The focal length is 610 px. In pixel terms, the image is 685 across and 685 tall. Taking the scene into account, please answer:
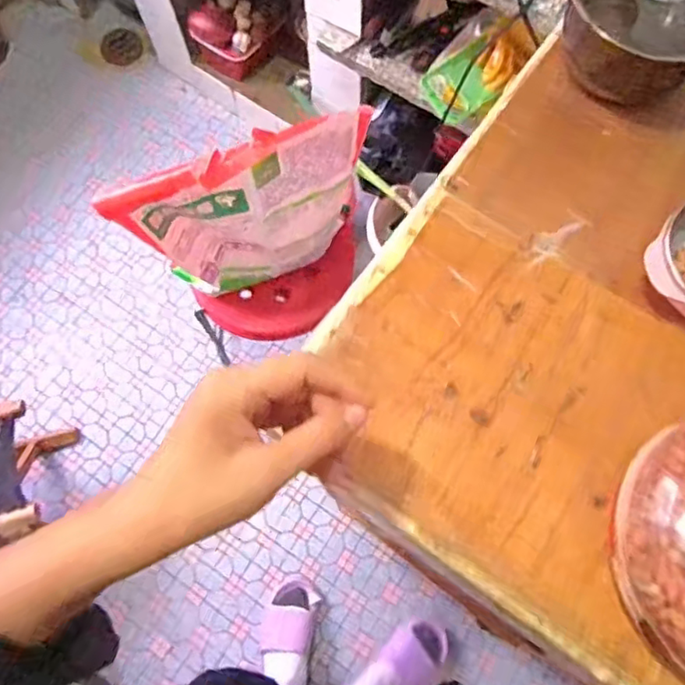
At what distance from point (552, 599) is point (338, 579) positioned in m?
1.00

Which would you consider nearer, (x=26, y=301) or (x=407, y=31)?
(x=407, y=31)

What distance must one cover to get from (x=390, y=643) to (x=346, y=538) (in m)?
0.23

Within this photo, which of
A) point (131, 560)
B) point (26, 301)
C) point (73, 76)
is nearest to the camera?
point (131, 560)

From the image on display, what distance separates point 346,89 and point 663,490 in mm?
1141

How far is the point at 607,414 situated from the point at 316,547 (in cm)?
103.1

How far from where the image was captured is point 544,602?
44.1cm

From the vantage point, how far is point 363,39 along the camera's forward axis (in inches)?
44.81

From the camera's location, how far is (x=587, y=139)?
0.54 metres

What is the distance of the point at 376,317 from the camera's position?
19.51 inches

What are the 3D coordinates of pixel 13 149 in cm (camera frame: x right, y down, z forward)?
(-94.2, -55.8, 174.8)

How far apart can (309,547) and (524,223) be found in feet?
3.48

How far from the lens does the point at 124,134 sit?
172.7cm

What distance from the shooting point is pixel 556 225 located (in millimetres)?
522

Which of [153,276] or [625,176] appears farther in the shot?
[153,276]

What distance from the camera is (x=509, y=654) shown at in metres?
1.28

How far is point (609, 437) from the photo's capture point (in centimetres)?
47.2

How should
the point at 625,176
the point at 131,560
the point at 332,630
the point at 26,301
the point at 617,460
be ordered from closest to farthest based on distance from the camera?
the point at 131,560, the point at 617,460, the point at 625,176, the point at 332,630, the point at 26,301

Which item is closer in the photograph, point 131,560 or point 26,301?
point 131,560

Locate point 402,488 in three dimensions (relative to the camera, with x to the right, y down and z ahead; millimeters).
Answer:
(46, 109, 465)

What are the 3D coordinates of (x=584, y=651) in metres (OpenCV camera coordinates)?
(0.172, 0.218, 0.439)

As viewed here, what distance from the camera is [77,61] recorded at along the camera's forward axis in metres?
1.71

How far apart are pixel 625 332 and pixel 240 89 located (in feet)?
4.76
